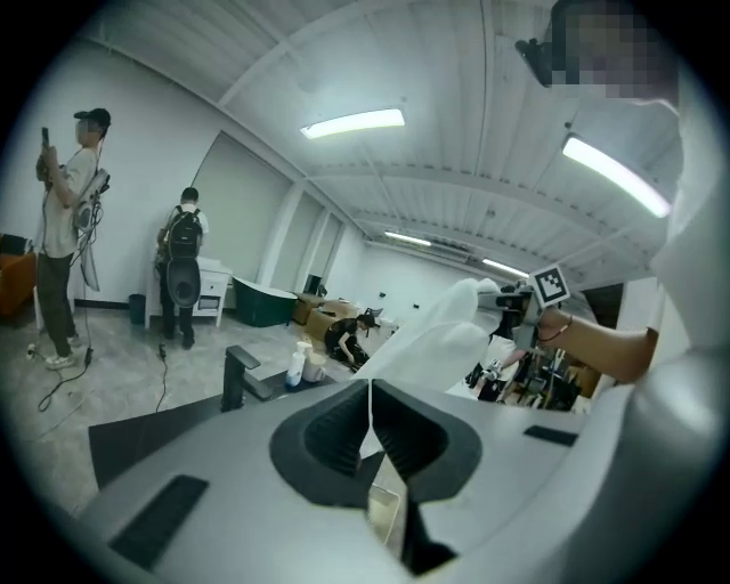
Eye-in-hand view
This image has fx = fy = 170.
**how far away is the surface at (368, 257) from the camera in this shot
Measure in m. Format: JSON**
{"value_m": 5.46}

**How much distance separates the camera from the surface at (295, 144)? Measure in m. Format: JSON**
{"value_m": 2.12}

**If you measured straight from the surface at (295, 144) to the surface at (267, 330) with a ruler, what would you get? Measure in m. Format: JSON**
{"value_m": 3.08}

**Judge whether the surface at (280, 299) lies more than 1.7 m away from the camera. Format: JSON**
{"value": true}

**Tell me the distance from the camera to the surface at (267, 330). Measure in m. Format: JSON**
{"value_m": 2.58}

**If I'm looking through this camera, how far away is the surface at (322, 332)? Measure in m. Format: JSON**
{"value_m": 2.98}

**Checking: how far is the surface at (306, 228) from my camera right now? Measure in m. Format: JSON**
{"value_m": 3.70}

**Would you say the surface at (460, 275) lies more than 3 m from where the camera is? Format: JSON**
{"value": true}

